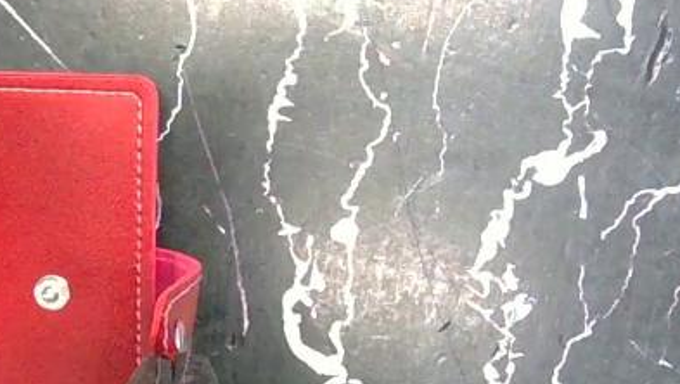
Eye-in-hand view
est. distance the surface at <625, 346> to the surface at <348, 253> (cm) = 8.4
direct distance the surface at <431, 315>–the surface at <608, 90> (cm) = 7.3
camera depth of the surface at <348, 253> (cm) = 20.7
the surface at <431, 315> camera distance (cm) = 21.3
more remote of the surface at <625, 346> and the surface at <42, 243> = surface at <625, 346>
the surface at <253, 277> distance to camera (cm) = 20.4
